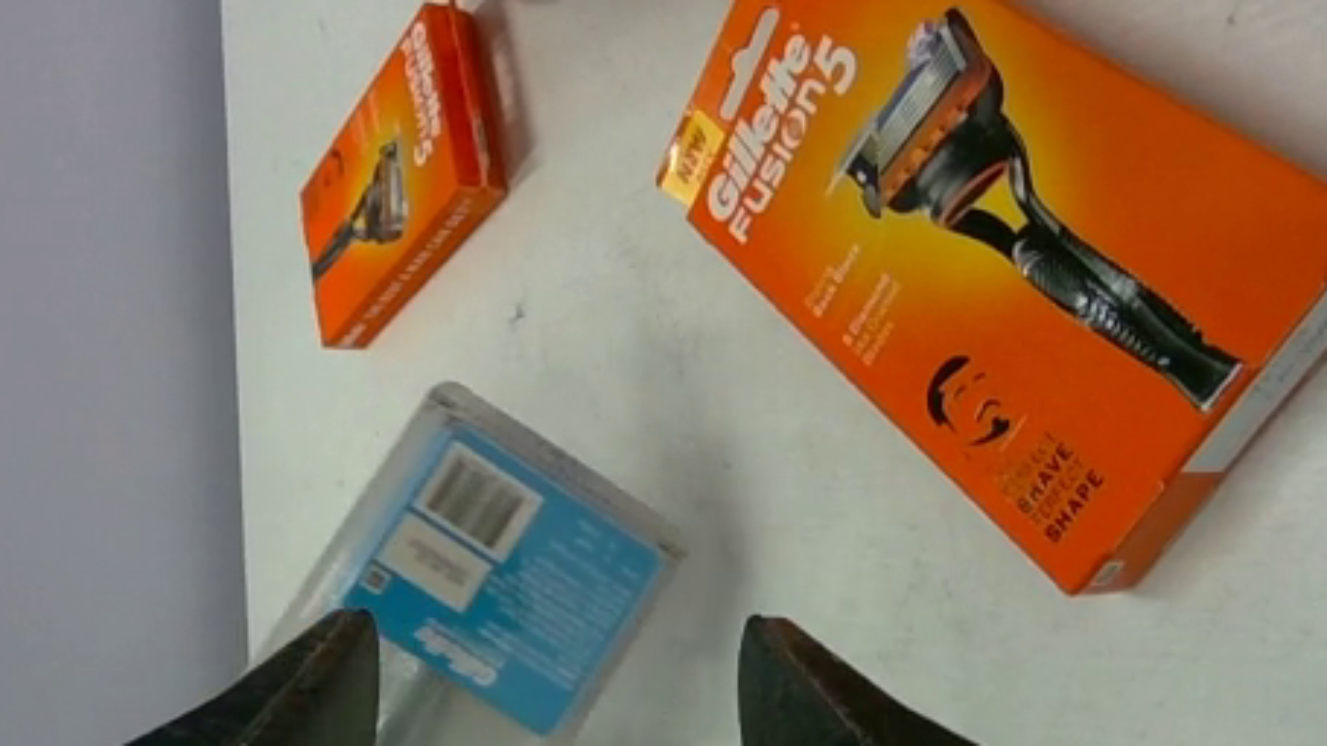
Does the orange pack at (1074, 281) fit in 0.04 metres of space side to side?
No.
